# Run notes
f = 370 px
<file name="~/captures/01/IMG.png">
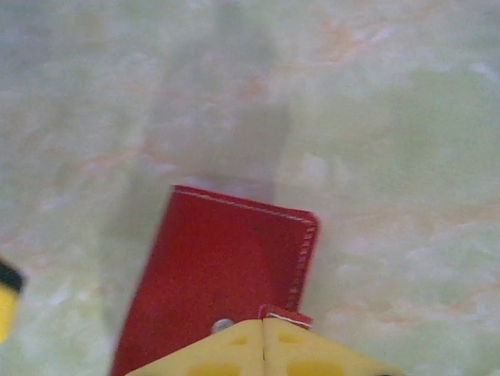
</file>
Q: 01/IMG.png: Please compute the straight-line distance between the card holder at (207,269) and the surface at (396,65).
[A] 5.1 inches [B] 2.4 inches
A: A
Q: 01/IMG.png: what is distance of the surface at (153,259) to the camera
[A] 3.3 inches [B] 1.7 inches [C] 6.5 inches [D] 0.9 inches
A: C
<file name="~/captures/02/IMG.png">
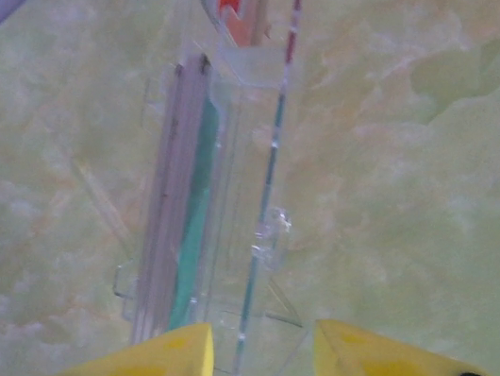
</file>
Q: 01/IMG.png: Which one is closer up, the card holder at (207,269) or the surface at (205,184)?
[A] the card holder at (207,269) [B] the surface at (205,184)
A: A
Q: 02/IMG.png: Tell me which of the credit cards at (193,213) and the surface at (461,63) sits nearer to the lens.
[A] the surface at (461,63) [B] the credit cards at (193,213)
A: A
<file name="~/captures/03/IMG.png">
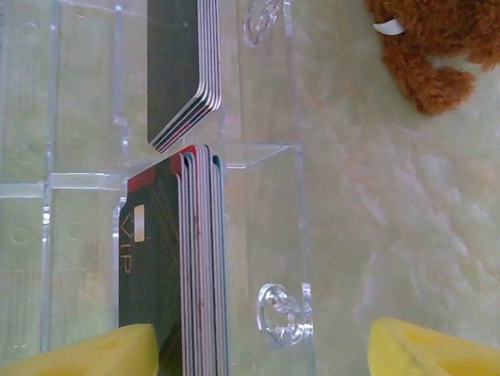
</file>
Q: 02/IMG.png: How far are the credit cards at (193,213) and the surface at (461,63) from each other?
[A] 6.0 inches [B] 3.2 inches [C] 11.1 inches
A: A
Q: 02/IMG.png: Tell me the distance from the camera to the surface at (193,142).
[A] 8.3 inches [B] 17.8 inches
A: A
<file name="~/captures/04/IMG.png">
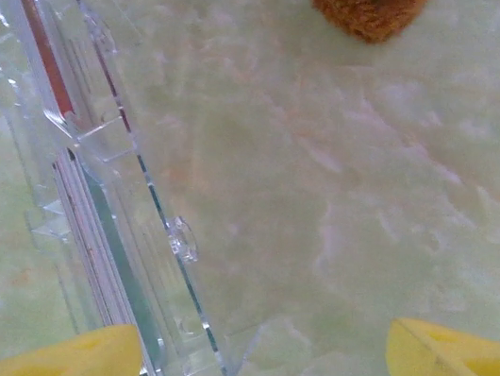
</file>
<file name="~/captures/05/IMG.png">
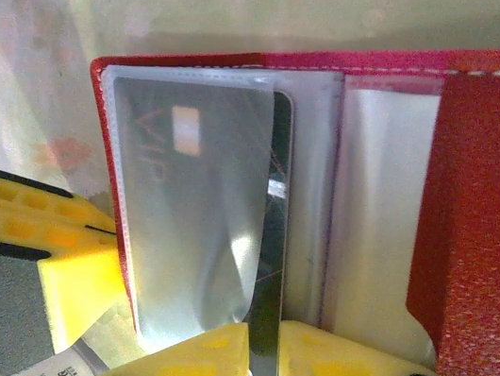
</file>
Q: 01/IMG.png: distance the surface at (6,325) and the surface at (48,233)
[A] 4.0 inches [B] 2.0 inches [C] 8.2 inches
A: A
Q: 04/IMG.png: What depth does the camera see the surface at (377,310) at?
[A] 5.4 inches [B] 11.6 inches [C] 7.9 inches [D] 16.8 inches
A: C
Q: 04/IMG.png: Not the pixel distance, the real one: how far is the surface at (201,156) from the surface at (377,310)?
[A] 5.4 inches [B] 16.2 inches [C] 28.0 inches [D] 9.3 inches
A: A
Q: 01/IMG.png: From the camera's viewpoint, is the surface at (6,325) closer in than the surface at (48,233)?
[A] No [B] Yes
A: B
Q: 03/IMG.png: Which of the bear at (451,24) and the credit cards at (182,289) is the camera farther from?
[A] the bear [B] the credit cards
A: A
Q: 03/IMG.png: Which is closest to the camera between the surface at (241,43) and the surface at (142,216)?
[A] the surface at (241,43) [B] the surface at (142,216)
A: B
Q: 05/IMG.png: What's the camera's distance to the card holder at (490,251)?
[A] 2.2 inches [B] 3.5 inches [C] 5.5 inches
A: A
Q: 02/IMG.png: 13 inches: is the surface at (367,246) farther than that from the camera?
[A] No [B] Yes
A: A
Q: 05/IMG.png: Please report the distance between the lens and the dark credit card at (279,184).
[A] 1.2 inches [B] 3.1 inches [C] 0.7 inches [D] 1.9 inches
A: B
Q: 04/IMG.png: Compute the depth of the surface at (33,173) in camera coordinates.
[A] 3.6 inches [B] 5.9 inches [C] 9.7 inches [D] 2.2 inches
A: C
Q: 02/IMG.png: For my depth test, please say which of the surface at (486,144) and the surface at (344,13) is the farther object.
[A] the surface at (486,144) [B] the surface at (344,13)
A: B
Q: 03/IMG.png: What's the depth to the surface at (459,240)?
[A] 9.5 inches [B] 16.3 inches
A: A
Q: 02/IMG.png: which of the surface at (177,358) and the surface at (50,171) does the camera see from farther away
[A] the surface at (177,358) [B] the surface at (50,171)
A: B
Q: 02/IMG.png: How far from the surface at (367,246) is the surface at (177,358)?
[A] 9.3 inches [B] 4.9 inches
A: B
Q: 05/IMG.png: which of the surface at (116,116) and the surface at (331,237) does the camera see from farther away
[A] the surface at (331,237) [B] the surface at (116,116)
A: B
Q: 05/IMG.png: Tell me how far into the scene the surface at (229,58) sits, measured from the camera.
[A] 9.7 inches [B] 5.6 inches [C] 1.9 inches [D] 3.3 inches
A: D
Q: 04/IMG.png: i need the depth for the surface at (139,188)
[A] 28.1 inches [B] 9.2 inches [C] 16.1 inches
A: B
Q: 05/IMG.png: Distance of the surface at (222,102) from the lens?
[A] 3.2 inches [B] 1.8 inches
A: A
